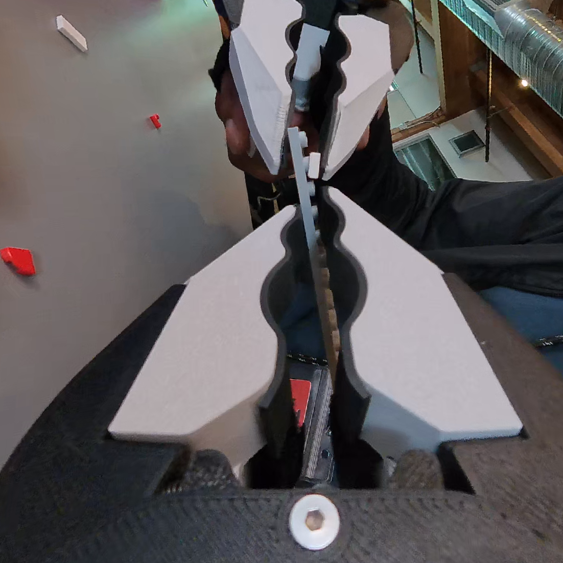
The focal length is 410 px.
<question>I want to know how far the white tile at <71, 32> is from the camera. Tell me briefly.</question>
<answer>7.8 inches.</answer>
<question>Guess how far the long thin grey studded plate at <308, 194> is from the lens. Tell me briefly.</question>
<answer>It's 5.0 inches away.</answer>
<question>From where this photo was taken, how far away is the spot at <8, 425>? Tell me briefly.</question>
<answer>Somewhere near 4.5 inches.</answer>
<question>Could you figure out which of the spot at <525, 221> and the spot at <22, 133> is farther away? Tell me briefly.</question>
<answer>It would be the spot at <525, 221>.</answer>
